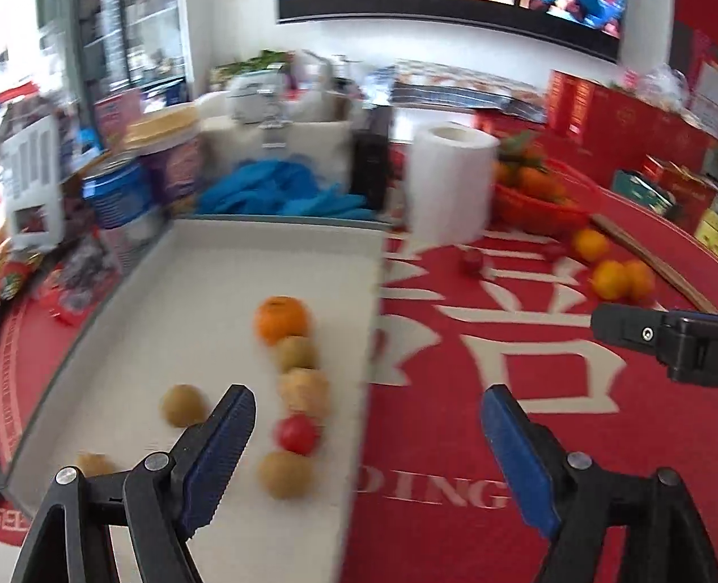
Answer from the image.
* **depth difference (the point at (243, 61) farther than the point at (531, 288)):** 136 cm
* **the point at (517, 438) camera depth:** 8 cm
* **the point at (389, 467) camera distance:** 17 cm
